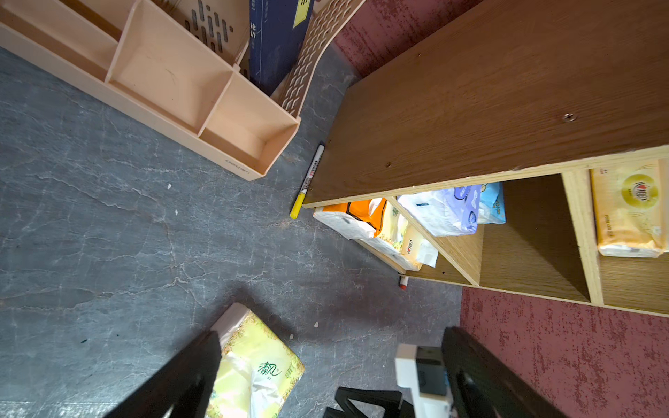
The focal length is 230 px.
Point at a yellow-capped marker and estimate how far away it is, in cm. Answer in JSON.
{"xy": [305, 184], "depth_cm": 39.1}
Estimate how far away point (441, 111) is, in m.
0.258
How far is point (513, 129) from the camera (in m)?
0.191
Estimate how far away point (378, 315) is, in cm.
49.8
